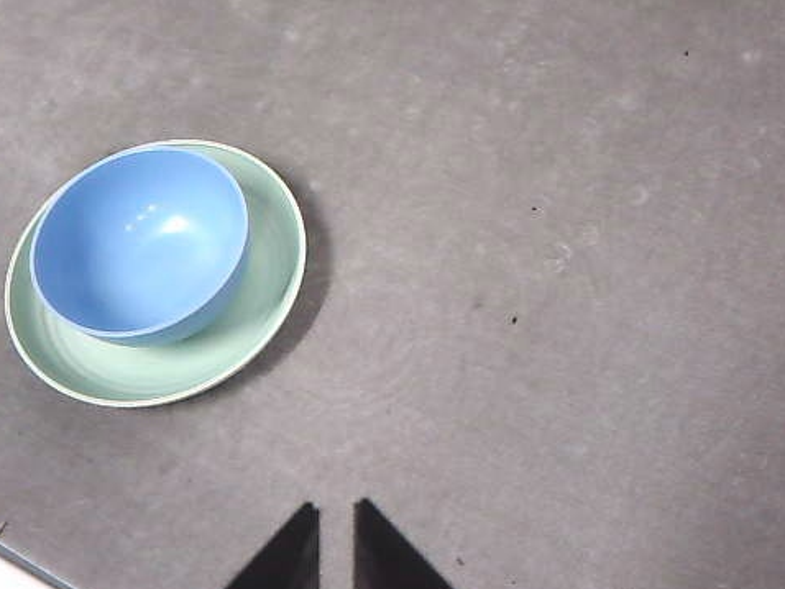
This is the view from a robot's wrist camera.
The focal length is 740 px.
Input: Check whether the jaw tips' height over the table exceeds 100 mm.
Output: Yes
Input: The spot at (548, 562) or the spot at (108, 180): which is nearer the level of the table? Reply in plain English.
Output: The spot at (548, 562) is lower.
